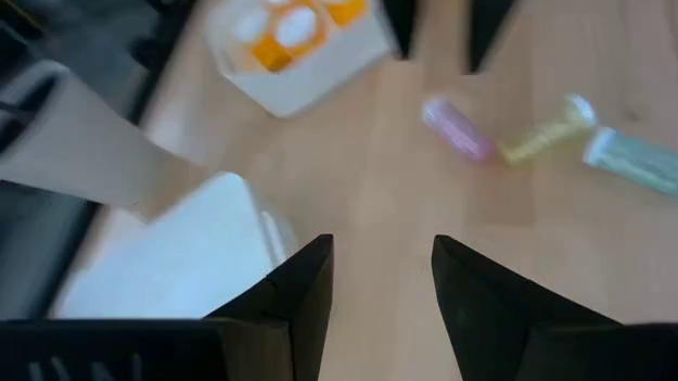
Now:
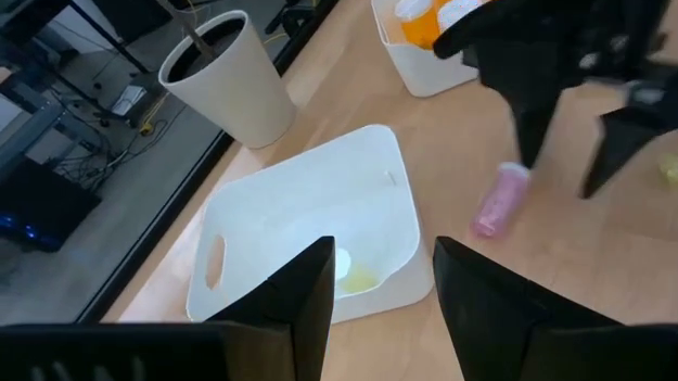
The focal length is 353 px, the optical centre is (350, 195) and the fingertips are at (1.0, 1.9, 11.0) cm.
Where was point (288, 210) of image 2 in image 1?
[169, 273]
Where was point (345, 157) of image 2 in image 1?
[208, 210]
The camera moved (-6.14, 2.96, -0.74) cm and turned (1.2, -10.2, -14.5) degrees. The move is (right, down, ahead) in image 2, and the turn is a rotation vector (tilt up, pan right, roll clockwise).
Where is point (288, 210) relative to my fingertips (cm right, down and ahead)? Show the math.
Match in image 1: (169, 273)
Lens distortion: small
Corrected for the turn = (169, 273) rotated by (-1.2, 10.2, 14.5) degrees = (228, 238)
Parallax in x = 228 - 288 = -60 px
Pixels from centre = 228 - 350 = -122 px
Depth = (focal length * move right - pixels from centre * move ahead) / parallax = (353 * (-6.14) - (-122) * (-0.74)) / (-60) = (-2167.42 - 90.28) / (-60) = -2257.7 / (-60) = 37.6 cm
Right of the camera = (x - centre x) * depth / focal length = (288 - 350) * 37.6 / 353 = -6.6 cm
Down from the camera = (y - centre y) * depth / focal length = (210 - 195) * 37.6 / 353 = 1.6 cm
From the fingertips = (right, down, depth) - fingertips = (-6.6, 1.6, 37.6) - (1.0, 1.9, 11.0) = (-7.6, -0.3, 26.6) cm
Between the fingers? no
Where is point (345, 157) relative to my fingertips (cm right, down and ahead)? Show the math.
Match in image 1: (208, 210)
Lens distortion: small
Corrected for the turn = (208, 210) rotated by (-1.2, 10.2, 14.5) degrees = (276, 190)
Parallax in x = 276 - 345 = -69 px
Pixels from centre = 276 - 350 = -74 px
Depth = (focal length * move right - pixels from centre * move ahead) / parallax = (353 * (-6.14) - (-74) * (-0.74)) / (-69) = (-2167.42 - 54.76) / (-69) = -2222.18 / (-69) = 32.2 cm
Right of the camera = (x - centre x) * depth / focal length = (345 - 350) * 32.2 / 353 = -0.5 cm
Down from the camera = (y - centre y) * depth / focal length = (157 - 195) * 32.2 / 353 = -3.5 cm
From the fingertips = (right, down, depth) - fingertips = (-0.5, -3.5, 32.2) - (1.0, 1.9, 11.0) = (-1.5, -5.4, 21.2) cm
Between the fingers? no
